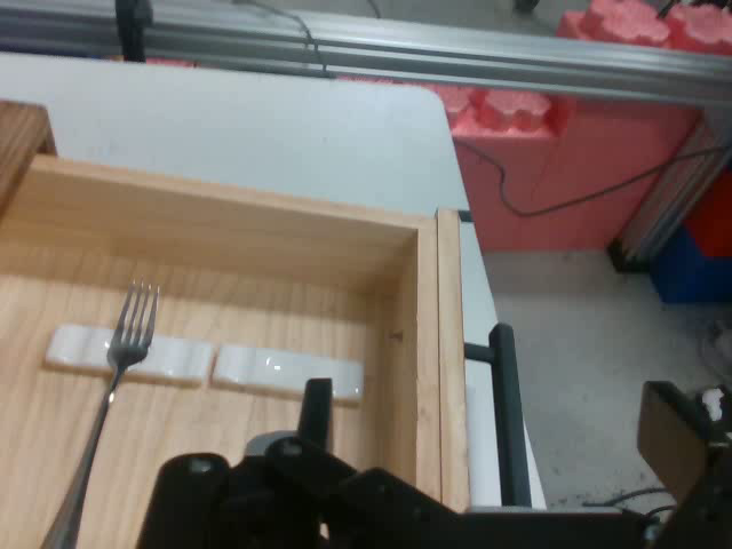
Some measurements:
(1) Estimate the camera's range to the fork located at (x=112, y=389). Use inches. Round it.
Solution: ~20in
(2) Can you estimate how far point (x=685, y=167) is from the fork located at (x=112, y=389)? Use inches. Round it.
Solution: ~59in
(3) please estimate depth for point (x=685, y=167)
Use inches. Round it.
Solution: ~64in
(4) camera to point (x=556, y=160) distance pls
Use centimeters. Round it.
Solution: ~161cm
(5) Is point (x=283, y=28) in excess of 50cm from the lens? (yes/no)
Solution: yes
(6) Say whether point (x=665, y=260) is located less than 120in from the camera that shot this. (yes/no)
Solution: yes
